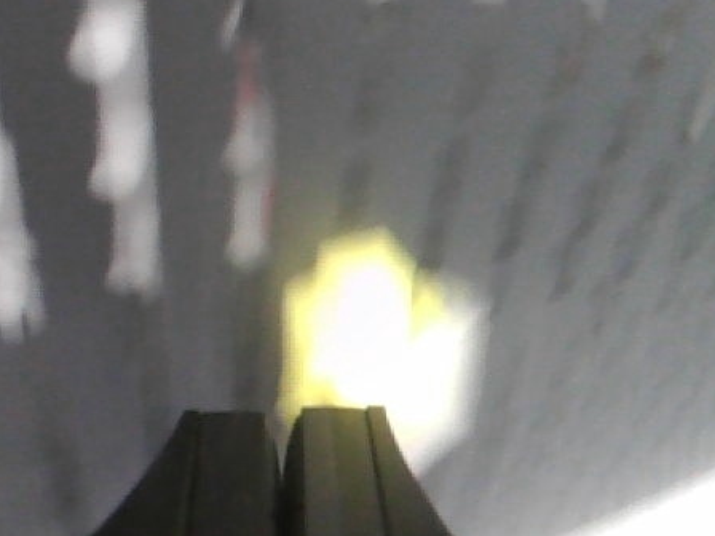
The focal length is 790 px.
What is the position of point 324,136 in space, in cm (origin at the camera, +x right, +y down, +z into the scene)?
(-0.4, -1.8, 10.6)

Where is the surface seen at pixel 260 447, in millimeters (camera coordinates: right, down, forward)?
(-12, 23, 100)

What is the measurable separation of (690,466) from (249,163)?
0.775ft

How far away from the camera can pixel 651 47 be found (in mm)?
128

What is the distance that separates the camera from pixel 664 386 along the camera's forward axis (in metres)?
0.22

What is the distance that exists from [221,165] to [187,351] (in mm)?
35

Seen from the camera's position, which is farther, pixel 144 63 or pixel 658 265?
pixel 658 265

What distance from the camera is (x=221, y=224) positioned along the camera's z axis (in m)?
0.11

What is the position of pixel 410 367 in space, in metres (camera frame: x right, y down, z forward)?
(0.010, 0.020, 0.156)

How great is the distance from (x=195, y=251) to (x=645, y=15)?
0.246ft

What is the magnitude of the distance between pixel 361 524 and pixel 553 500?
171mm

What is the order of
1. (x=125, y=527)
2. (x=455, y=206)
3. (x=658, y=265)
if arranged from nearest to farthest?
1. (x=125, y=527)
2. (x=455, y=206)
3. (x=658, y=265)

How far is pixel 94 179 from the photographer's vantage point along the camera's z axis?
93 millimetres

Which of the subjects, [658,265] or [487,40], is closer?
[487,40]

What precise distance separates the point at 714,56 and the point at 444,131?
0.05 metres

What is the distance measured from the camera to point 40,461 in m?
0.12

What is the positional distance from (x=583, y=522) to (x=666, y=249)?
132 mm

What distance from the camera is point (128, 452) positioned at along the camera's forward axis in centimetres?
13.2

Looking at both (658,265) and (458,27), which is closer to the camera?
(458,27)

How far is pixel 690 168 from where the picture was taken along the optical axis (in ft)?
0.51

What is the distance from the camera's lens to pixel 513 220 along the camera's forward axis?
0.14 m

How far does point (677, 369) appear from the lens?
21.9cm

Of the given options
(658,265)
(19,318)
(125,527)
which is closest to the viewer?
(125,527)
